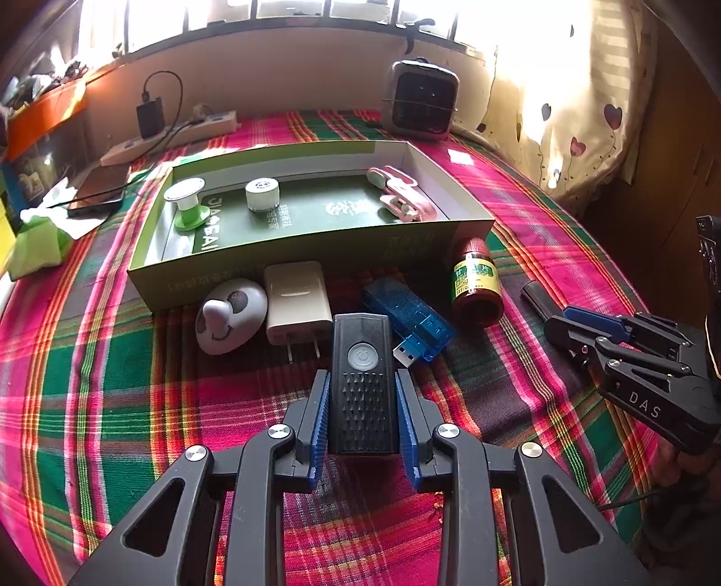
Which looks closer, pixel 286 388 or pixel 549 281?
pixel 286 388

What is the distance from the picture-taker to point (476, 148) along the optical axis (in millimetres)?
428

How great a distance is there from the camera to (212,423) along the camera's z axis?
0.355ft

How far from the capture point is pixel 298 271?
0.14 metres

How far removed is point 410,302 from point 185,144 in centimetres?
42.8

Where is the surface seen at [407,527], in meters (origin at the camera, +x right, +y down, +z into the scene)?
(0.020, 0.095, 0.090)

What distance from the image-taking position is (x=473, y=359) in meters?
0.15

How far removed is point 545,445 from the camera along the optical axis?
0.12 metres

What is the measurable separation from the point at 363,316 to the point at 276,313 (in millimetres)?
42

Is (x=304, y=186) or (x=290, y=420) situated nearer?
(x=290, y=420)

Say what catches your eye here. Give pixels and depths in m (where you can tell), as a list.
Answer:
- green box (311, 252): 0.149 m
- phone (99, 187)
- power strip (171, 135): 0.305 m
- round power button (362, 355): 0.117 m
- blue USB stick (405, 315): 0.145 m
- white cap (262, 193): 0.193 m

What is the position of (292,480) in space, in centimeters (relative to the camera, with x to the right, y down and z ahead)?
(-1.9, 4.8, 6.4)

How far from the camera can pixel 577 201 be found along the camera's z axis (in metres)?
0.50

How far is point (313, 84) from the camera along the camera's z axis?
1.382 ft

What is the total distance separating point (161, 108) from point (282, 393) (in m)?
0.51

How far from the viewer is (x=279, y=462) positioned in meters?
0.07

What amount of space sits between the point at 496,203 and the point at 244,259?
278 mm

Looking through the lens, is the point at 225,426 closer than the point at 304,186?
Yes
